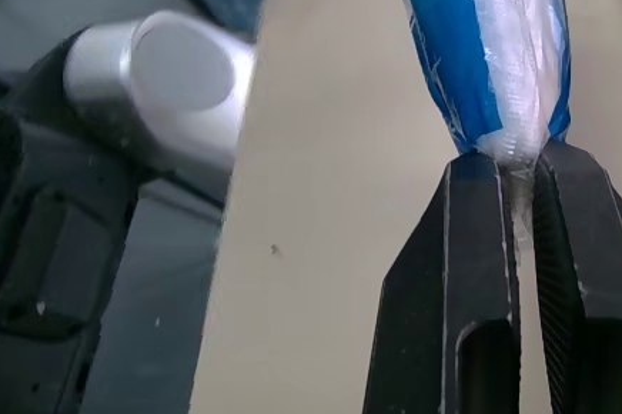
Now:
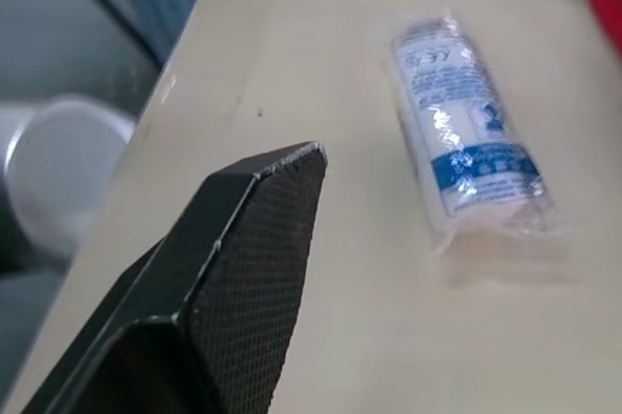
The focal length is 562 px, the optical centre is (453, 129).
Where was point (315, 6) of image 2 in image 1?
out of view
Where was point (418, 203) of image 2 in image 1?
hidden
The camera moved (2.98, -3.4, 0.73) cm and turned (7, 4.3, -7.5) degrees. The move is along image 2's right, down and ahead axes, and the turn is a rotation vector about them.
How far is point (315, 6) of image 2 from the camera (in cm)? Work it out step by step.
In image 1: out of view, so can't triangulate
Estimated depth ≈ 23.1 cm
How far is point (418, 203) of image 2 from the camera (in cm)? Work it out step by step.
In image 1: hidden, so can't triangulate
Estimated depth ≈ 17.7 cm
